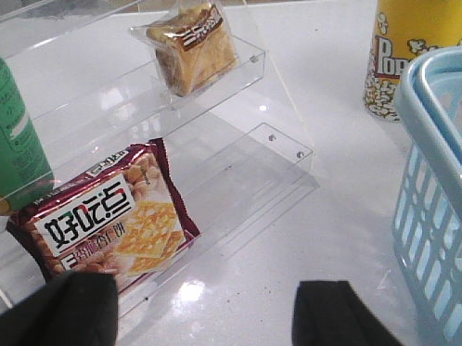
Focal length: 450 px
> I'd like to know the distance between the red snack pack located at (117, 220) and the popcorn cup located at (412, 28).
~37.6cm
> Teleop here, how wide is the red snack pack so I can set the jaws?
~13.7cm
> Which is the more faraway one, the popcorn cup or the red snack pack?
The popcorn cup
